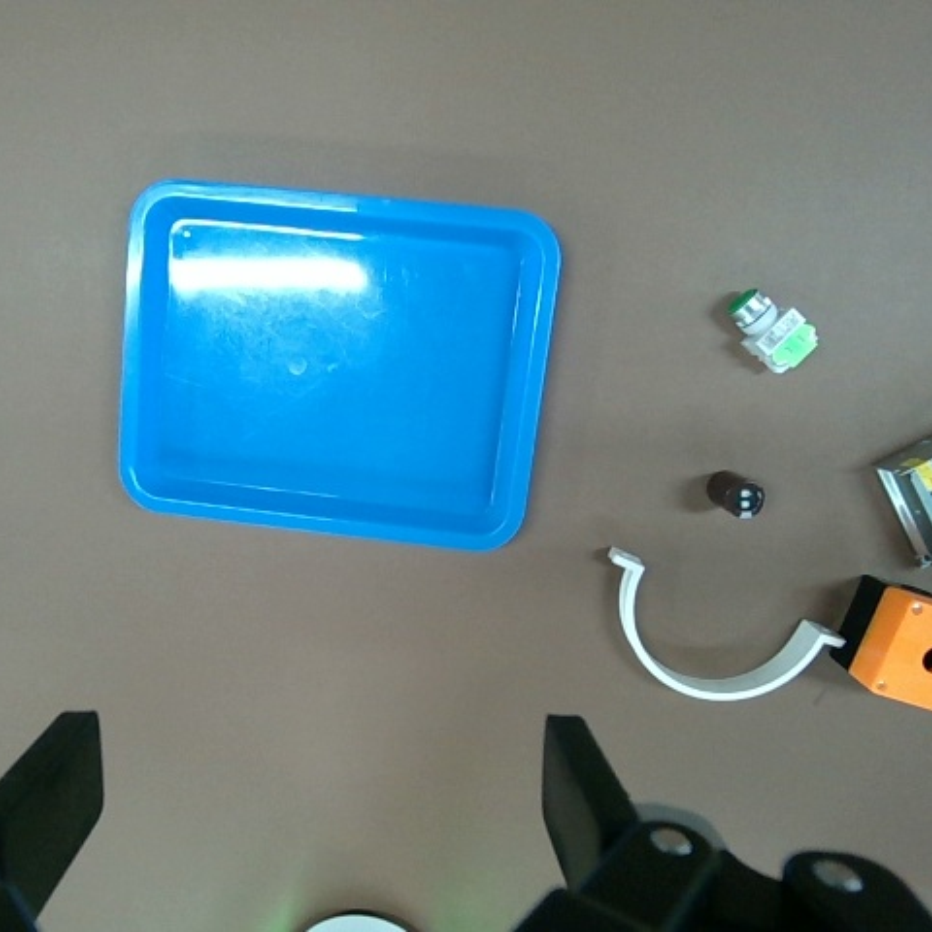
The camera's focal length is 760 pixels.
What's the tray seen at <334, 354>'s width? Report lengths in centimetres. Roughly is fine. 33cm
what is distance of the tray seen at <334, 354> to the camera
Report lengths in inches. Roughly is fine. 24in
